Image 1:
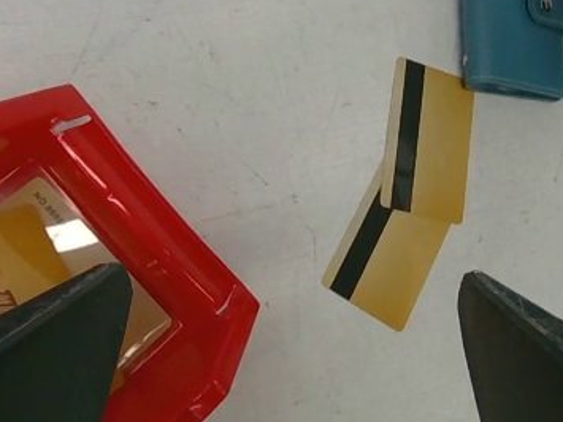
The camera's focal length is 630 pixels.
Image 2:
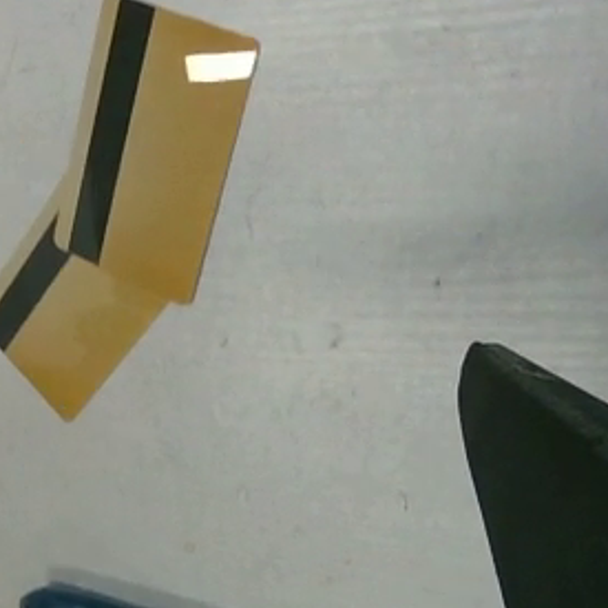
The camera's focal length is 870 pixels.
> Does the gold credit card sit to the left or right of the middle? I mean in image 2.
left
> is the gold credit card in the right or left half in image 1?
right
